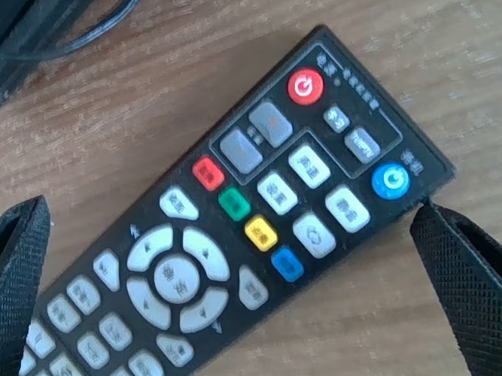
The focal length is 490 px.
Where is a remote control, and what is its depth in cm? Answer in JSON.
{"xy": [315, 162], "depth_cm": 12.5}
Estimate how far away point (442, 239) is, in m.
0.10
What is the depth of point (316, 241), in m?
0.13
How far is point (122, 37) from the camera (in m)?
0.15
